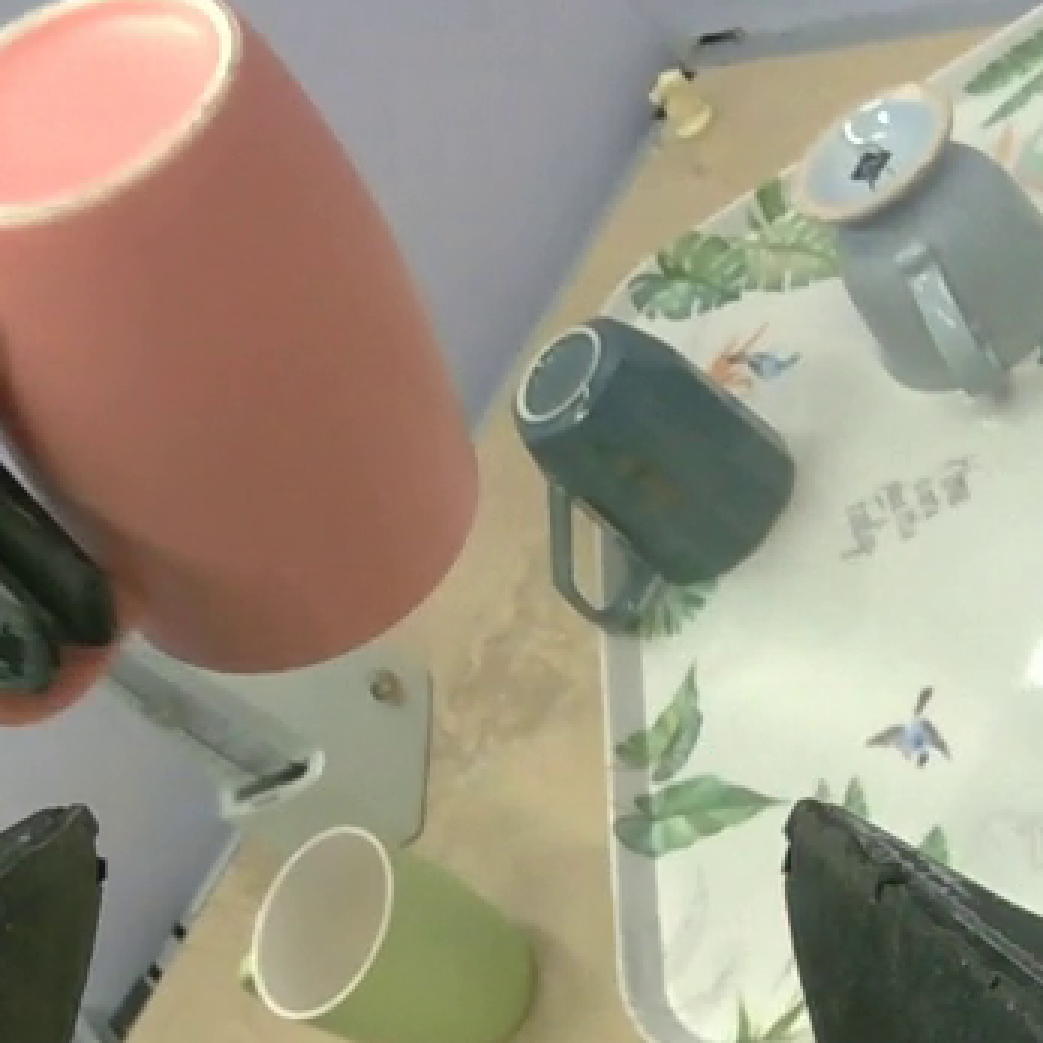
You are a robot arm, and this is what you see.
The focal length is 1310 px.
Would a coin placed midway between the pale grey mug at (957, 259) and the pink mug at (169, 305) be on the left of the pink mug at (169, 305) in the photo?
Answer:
no
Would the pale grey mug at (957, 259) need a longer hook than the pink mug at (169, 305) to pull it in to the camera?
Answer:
yes
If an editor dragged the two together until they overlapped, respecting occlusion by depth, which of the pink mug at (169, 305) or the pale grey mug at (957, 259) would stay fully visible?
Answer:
the pink mug
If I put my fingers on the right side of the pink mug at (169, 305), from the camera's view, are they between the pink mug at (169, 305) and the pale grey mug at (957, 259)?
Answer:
yes
